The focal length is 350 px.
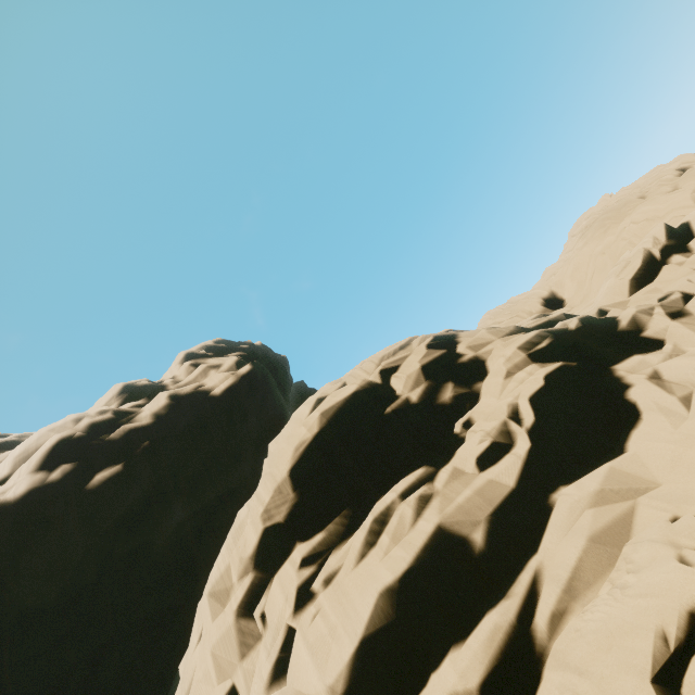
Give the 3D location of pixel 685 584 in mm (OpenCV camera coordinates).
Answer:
(5616, 3940, 5770)

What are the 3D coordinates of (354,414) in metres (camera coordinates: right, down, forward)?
(0.28, 2.69, 13.98)

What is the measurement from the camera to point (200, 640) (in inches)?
464

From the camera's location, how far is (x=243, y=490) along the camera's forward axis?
88.2ft

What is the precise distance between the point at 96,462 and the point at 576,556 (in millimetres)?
28352

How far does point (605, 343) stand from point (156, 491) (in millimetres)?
26947

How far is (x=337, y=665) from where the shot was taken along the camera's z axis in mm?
7637

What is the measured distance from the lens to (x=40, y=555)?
19.7m

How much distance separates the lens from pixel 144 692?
17.3 metres

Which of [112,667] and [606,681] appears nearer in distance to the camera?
[606,681]

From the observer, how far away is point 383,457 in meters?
12.5

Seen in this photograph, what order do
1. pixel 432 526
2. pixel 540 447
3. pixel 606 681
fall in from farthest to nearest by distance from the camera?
pixel 540 447 → pixel 432 526 → pixel 606 681

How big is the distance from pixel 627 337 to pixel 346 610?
13851mm

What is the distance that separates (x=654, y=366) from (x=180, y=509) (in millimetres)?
27390

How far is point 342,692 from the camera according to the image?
758 centimetres

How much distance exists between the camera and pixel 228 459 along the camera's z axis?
27.0 meters

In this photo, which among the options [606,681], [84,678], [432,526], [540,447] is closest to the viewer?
[606,681]

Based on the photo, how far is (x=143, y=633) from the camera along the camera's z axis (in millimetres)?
19016

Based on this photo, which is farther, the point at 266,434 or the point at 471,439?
the point at 266,434

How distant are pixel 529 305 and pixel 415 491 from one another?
25.8m

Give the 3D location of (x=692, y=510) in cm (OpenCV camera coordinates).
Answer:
(764, 362, 770)

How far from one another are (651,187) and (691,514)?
28822 millimetres
